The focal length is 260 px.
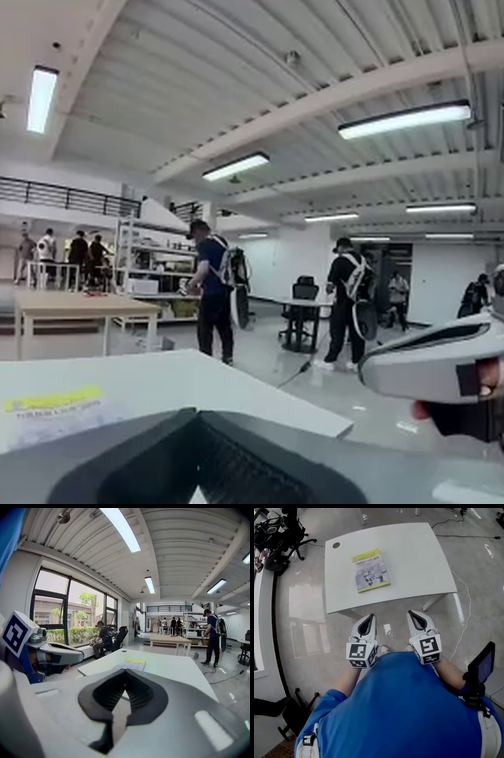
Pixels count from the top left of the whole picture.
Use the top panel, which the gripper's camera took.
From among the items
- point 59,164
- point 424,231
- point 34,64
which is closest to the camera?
point 34,64

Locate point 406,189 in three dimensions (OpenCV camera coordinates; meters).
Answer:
(2.877, -1.185, 4.806)

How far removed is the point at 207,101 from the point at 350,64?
4.803 ft

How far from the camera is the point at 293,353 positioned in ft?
13.114

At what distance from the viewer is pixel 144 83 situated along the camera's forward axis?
2341mm

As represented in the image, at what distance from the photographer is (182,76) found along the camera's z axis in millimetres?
2301

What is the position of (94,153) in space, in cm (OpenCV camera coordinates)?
(-249.2, -168.7, 377.4)

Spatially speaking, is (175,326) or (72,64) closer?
(72,64)

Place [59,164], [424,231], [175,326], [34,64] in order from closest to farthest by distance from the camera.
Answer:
[34,64]
[59,164]
[175,326]
[424,231]

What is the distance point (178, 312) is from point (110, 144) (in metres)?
3.104

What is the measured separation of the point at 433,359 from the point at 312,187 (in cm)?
492.9

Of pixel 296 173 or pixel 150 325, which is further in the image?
pixel 296 173

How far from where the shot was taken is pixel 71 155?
12.091 feet

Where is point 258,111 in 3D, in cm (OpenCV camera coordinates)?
(11.3, -159.1, 292.6)

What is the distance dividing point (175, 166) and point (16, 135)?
8.342 ft

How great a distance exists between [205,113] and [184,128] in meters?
0.448

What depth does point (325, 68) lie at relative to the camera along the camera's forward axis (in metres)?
2.183

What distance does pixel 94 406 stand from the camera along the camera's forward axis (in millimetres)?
368

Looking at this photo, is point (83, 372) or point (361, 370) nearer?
point (361, 370)

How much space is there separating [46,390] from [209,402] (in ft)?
1.174

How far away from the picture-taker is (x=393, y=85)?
2080 mm

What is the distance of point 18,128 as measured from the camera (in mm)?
2659

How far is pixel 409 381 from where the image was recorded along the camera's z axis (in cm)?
14.7
